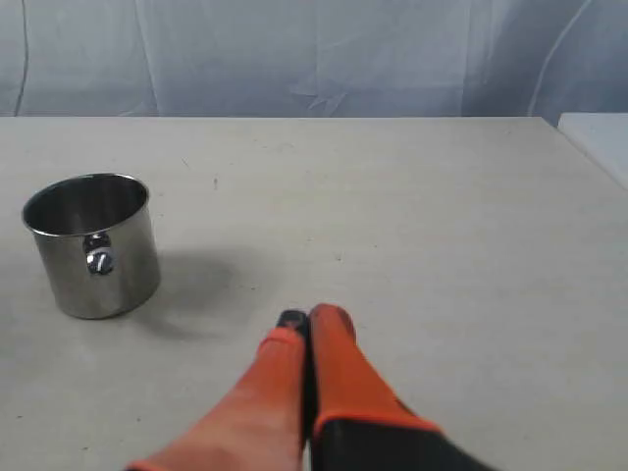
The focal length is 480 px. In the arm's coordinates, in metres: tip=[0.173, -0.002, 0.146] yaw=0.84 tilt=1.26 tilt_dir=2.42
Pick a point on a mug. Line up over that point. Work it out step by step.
Mug: pixel (91, 245)
Going straight down, the gripper lands: below the image
Error right in the image ≈ -0.143 m
Error up in the image ≈ 0.162 m
Image right, in the arm's axes = (cos(yaw), sin(yaw)) = (cos(0.84), sin(0.84)) = (0.667, 0.745)
Image up, in the arm's axes = (-sin(yaw), cos(yaw)) = (-0.745, 0.667)
Move = error right × image right + error up × image up = -0.143 × (0.667, 0.745) + 0.162 × (-0.745, 0.667) = (-0.216, 0.002) m
Goal = tip + move = (0.173, -0.002) + (-0.216, 0.002) = (-0.043, 0.000) m
Distance to move = √((-0.216)² + 0.002²) = 0.216 m
Already lined up (within 0.02 m)? 0.216 ≥ 0.02, so no
